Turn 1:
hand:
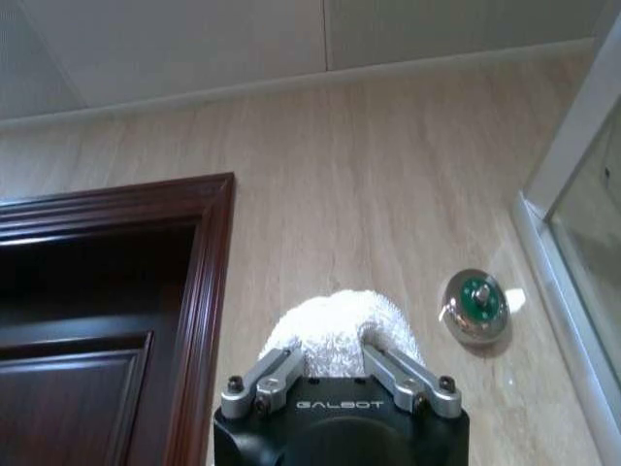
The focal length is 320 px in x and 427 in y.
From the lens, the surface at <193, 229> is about 569 millimetres away.
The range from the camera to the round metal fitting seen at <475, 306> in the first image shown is 450 millimetres.
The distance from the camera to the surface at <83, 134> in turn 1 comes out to 737 millimetres.
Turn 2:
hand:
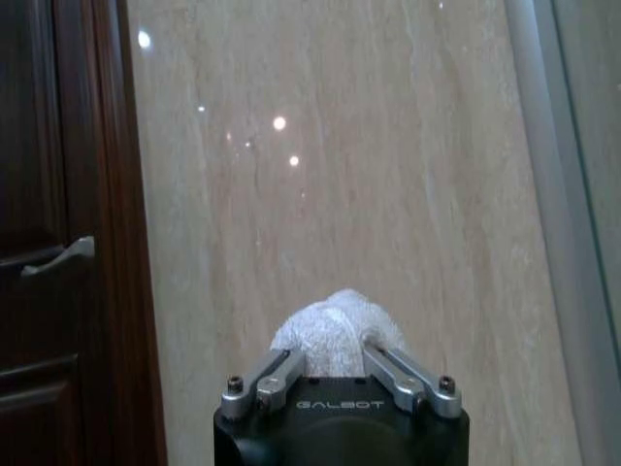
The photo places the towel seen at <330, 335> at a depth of 169 millimetres.
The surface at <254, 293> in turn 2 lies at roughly 395 millimetres from the camera.
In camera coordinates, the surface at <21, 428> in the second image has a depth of 495 millimetres.
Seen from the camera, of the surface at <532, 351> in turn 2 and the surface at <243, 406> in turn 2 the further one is the surface at <532, 351> in turn 2.
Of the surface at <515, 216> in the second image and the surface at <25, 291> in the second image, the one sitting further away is the surface at <25, 291> in the second image.
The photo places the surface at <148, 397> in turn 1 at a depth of 556 millimetres.
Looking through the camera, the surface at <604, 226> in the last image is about 348 millimetres away.
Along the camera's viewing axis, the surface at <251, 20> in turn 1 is 641 millimetres out.
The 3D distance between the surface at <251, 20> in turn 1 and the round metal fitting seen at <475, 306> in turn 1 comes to 572 millimetres.
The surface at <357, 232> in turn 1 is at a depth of 564 millimetres.
